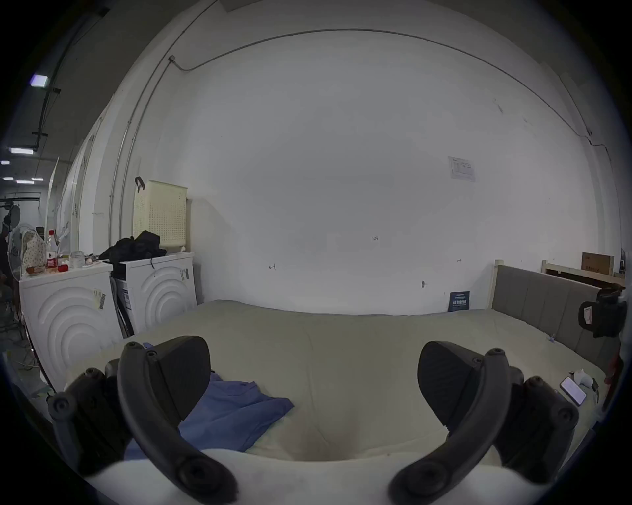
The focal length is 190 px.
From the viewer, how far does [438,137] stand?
0.960 meters

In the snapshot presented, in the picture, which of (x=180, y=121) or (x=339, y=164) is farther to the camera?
(x=180, y=121)

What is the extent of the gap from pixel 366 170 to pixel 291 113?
0.690 meters

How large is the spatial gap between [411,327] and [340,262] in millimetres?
557

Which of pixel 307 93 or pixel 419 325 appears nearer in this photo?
pixel 419 325

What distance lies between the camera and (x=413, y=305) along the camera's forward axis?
107.3 cm

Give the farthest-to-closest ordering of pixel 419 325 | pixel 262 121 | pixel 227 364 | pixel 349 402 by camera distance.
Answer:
pixel 262 121, pixel 419 325, pixel 227 364, pixel 349 402

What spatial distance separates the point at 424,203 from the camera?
3.361 ft

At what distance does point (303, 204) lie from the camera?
3.697ft

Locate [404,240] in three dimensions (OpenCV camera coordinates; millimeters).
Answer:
(540, -81, 1061)

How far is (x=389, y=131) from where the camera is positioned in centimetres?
100.7

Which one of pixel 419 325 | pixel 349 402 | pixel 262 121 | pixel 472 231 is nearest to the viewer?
pixel 349 402

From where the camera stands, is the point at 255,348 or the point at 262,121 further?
the point at 262,121

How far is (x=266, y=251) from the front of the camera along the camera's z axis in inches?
46.82

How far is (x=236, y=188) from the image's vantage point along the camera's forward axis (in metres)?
1.190

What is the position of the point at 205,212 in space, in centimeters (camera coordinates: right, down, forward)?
(-84.8, -31.5, 124.5)

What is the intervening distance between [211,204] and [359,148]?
3.657 feet

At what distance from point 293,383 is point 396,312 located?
84.0 centimetres

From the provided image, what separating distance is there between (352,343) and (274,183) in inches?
40.51

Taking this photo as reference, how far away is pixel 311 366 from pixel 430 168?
4.222 ft

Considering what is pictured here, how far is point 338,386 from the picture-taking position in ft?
1.561

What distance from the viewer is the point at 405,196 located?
1.038 metres

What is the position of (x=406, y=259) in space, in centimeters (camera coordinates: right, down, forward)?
(55.6, 3.8, 106.6)
